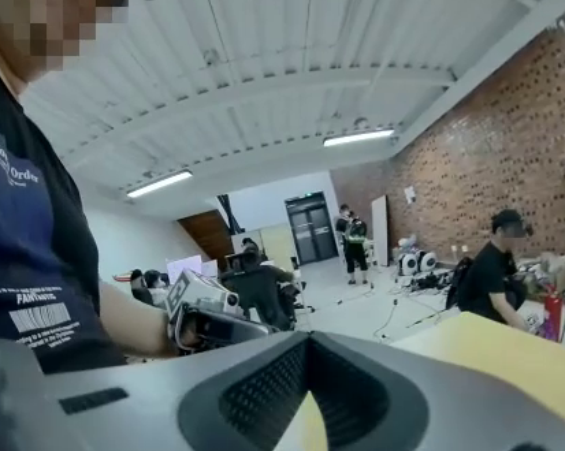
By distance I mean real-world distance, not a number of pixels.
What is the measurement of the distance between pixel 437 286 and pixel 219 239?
5.498 metres

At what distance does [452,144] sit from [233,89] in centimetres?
307.1

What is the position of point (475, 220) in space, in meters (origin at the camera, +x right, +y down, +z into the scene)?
(2.735, -0.091, 2.220)

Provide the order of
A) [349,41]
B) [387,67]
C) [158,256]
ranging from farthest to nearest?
1. [158,256]
2. [387,67]
3. [349,41]

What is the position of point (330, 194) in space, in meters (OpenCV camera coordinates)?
(1.470, -0.964, 6.237)

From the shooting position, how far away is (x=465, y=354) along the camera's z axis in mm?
363

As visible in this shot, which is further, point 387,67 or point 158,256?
point 158,256

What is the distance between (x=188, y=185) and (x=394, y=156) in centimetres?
452.3

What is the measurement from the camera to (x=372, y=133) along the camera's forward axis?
115.56 inches

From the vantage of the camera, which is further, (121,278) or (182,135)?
(182,135)

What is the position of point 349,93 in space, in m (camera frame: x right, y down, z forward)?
(0.877, -1.829, 2.478)

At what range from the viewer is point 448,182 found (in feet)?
8.701

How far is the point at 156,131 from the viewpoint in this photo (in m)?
2.474

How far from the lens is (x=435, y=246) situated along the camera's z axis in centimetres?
324.9

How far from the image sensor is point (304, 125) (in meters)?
3.180

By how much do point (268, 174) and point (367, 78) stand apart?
259.6 centimetres

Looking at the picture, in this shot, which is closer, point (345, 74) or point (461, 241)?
point (345, 74)

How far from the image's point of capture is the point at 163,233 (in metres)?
5.045

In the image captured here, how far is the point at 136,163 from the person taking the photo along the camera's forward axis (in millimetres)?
3033

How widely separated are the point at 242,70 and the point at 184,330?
2.377 m

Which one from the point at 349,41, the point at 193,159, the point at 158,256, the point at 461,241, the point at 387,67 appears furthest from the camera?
the point at 158,256

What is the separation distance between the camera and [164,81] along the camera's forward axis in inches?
67.53

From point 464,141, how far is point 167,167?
479.8 centimetres
